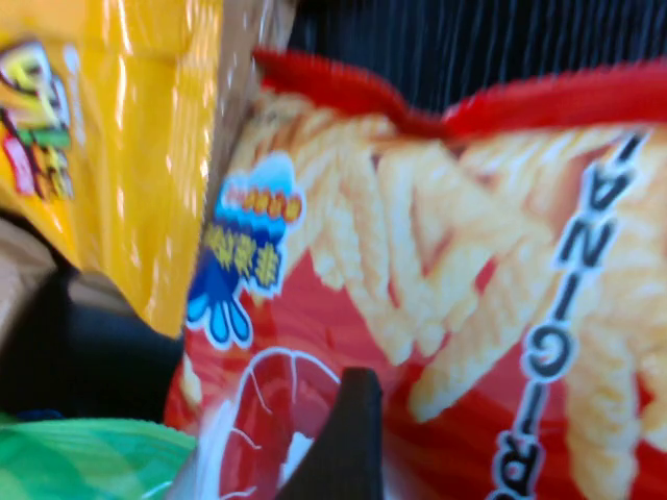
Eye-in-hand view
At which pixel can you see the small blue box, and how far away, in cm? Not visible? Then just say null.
null
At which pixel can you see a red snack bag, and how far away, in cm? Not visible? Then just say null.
(469,313), 10.8 cm
